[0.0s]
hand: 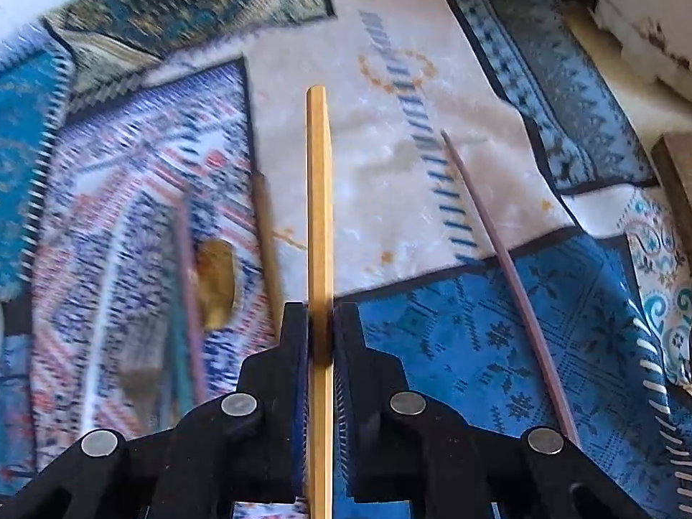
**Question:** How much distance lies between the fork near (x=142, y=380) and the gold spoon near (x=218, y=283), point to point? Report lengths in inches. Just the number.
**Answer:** 2.8

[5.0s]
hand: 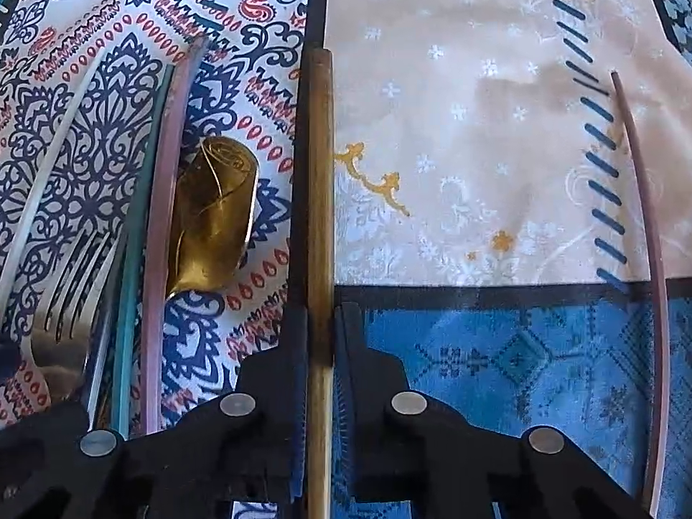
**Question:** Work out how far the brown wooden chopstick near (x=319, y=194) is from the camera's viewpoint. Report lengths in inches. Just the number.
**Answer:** 5.1

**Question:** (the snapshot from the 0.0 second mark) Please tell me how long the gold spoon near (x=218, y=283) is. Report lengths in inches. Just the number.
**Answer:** 1.9

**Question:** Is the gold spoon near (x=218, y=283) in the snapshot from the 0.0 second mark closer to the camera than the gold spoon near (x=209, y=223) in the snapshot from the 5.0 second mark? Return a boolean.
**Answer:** false

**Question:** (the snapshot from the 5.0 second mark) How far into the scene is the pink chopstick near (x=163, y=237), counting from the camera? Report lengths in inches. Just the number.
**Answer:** 5.1

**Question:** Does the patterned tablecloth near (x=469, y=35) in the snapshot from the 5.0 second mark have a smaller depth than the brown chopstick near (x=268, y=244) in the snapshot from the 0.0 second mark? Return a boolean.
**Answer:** true

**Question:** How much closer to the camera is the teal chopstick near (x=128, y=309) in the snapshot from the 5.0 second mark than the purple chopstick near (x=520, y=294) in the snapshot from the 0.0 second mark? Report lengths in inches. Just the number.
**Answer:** 2.8

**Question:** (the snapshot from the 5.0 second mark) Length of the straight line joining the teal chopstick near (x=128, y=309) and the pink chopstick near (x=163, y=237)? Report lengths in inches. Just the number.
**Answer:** 1.0

